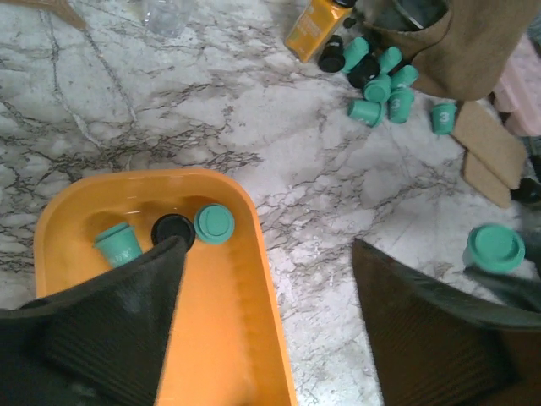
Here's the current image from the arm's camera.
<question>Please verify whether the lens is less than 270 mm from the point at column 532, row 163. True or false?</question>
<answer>false</answer>
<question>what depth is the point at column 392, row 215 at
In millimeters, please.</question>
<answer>Around 439 mm.</answer>
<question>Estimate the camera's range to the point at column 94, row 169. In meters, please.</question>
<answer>I'd say 0.30 m.</answer>
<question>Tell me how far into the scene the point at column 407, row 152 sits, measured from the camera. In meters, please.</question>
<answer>0.48 m from the camera.</answer>
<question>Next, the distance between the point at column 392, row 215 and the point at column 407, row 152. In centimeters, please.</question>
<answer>Somewhere around 11 cm.</answer>
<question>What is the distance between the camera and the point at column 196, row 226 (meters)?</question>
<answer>The camera is 0.29 m from the point at column 196, row 226.</answer>
